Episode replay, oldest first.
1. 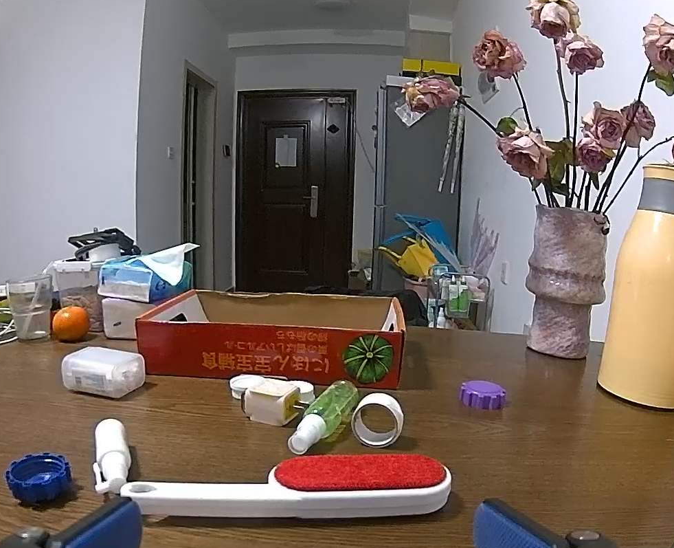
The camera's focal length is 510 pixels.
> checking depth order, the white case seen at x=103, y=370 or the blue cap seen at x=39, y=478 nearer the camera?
blue cap
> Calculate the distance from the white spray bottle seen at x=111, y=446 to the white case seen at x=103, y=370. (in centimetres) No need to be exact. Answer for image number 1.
17
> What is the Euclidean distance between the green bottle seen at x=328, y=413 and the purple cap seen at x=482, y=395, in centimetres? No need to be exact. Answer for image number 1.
19
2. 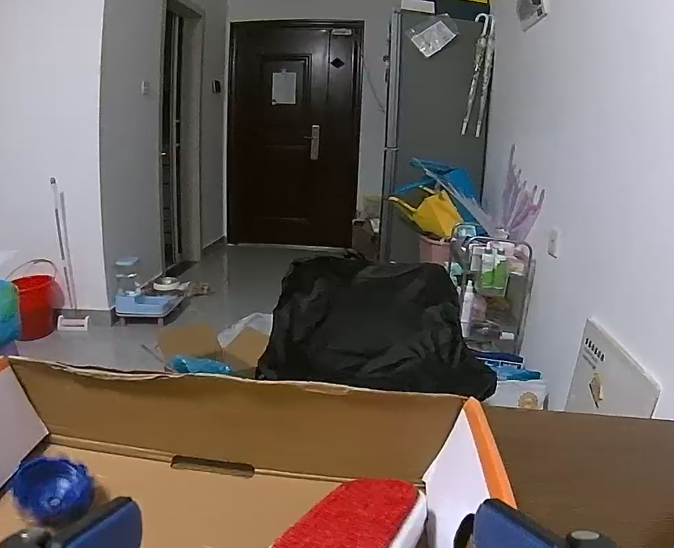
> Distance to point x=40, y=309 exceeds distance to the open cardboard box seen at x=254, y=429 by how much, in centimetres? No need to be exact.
207
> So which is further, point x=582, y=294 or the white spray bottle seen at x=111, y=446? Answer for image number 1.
point x=582, y=294
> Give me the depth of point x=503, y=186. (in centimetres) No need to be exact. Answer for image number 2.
227
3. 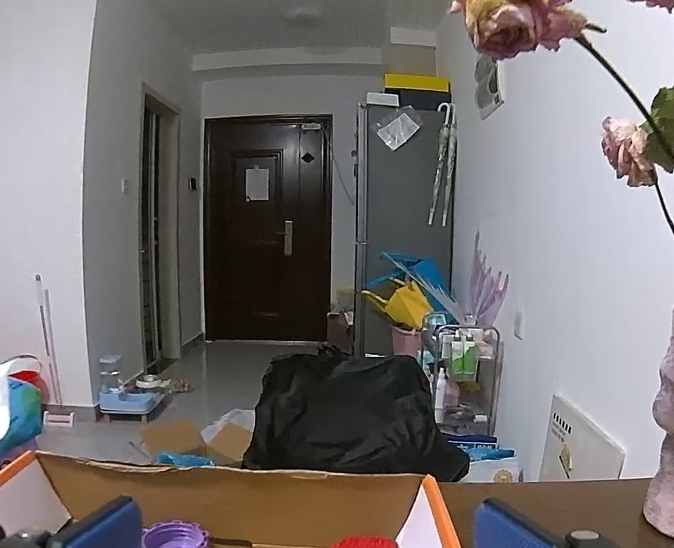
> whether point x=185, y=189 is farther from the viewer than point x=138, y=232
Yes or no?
Yes.
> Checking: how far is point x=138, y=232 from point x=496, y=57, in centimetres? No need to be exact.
328
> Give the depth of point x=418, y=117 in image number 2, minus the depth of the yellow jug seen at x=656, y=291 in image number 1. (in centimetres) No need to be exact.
212
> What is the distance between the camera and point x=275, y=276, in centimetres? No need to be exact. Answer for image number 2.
361
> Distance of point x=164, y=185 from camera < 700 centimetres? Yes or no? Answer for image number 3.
Yes.
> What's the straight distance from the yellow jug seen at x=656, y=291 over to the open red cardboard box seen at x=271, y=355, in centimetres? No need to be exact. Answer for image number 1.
48
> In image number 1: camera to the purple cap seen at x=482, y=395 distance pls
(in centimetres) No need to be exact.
53
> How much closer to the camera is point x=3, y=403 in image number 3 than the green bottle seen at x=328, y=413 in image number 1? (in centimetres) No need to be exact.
10
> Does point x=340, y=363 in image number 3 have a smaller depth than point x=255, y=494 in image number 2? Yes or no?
No.
